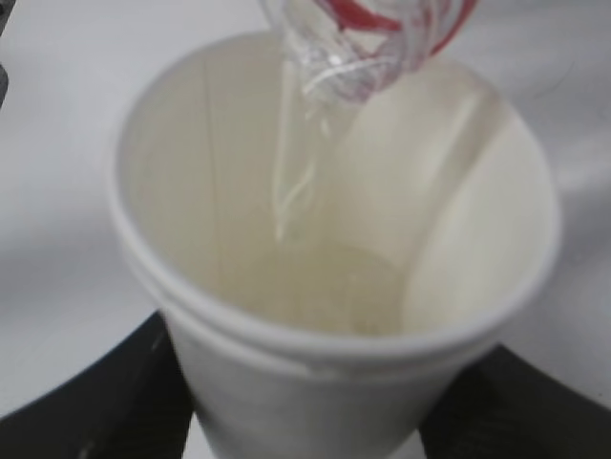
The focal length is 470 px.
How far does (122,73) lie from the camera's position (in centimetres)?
31.6

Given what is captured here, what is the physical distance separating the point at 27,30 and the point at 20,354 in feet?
0.913

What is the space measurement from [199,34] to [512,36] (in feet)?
0.659

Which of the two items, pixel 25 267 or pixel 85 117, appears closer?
pixel 25 267

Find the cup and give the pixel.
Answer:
(325,288)

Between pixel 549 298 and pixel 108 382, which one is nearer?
pixel 108 382

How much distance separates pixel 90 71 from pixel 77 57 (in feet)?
0.075

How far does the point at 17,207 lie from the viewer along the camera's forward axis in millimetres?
263

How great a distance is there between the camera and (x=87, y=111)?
300mm

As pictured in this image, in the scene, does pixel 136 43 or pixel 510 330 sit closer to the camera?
pixel 510 330

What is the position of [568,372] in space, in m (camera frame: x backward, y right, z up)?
(-0.165, 0.091, -0.056)

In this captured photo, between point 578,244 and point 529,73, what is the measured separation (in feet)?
0.333

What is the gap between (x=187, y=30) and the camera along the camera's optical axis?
331mm

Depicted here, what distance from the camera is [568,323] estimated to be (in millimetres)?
174

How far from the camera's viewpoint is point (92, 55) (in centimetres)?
33.5

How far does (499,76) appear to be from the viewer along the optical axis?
24.8 cm

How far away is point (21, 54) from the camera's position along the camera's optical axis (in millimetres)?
354

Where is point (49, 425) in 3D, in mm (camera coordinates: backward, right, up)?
(-64, -35, -29)
